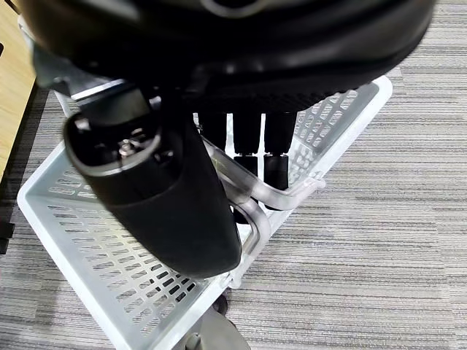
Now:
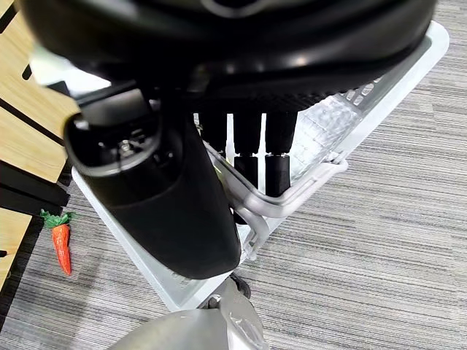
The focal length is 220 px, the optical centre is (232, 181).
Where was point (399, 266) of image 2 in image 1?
[381, 249]
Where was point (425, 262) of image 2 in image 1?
[408, 240]
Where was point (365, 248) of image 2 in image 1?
[343, 235]
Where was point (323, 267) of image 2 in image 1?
[302, 262]
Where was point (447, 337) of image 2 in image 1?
[439, 318]
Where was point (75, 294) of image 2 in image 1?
[36, 334]
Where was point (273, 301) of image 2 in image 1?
[251, 309]
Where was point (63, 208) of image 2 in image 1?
[9, 239]
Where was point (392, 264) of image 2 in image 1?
[373, 248]
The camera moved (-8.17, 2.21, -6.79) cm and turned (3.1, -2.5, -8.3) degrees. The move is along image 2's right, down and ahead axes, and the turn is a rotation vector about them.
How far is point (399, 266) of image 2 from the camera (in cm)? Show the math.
In image 1: (381, 249)
Lens distortion: small
Corrected for the turn = (381, 249) rotated by (-3.1, 2.5, 8.3) degrees = (386, 287)
Disparity in y = 287 - 266 = 21 px
Pixels from centre = 287 - 181 = 106 px
Depth = (focal length · move down - pixels from centre · move ahead) / disparity = (220 · 2.21 - 106 · (-6.79)) / 21 = (486.2 - (-719.74)) / 21 = 1205.94 / 21 = 57.4 cm
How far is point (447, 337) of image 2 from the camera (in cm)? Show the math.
In image 1: (439, 318)
Lens distortion: too large to triangulate
Estimated depth ≈ 50.8 cm
